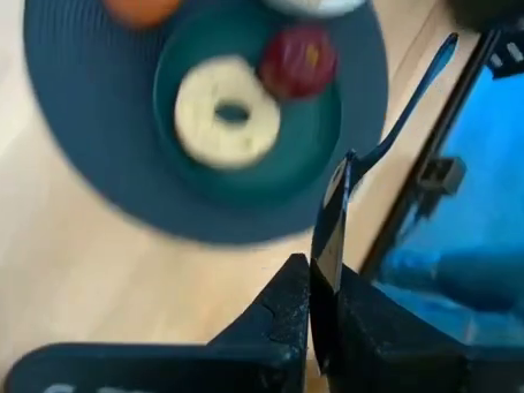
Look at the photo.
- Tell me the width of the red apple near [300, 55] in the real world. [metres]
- roughly 0.070 metres
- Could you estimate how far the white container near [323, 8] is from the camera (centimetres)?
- Somewhere near 35.1 centimetres.
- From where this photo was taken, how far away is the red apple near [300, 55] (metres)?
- About 0.320 metres.
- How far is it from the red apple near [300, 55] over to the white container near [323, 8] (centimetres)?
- They're about 6.9 centimetres apart.
